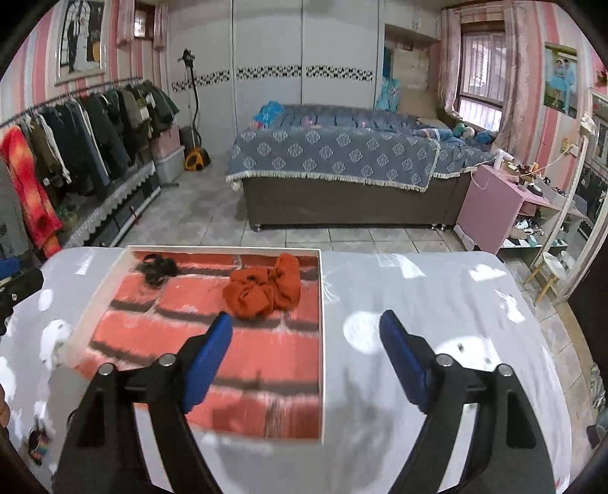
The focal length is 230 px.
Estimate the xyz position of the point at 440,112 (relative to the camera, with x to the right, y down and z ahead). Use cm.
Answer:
(189.4, -190.2, 243.2)

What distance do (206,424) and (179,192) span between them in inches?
99.47

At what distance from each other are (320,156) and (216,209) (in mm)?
1085

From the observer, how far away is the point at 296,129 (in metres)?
1.227

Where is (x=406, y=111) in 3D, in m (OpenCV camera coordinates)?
(1.471, -1.985, 2.731)

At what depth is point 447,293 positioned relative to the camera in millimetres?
284

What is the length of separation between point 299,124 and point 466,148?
63.17 inches

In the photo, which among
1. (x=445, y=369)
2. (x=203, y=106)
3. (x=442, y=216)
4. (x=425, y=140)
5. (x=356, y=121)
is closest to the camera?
(x=445, y=369)

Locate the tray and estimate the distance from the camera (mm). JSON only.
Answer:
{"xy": [321, 342], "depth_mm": 216}

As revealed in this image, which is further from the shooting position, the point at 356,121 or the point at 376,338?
the point at 356,121

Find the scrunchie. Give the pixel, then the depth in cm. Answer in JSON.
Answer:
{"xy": [262, 291], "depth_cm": 26.0}

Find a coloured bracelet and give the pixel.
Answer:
(38, 441)

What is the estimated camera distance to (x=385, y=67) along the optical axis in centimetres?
240.4

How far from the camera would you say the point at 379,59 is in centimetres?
227.6

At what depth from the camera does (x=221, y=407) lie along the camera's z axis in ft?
0.596

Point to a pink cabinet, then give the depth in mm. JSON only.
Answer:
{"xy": [494, 205], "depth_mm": 1162}

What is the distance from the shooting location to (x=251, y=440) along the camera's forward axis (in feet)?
0.520

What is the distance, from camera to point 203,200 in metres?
2.062

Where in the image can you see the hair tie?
(158, 267)

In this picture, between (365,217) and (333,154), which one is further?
(365,217)

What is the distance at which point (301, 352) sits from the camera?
0.234 meters

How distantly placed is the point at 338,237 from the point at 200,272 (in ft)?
4.437
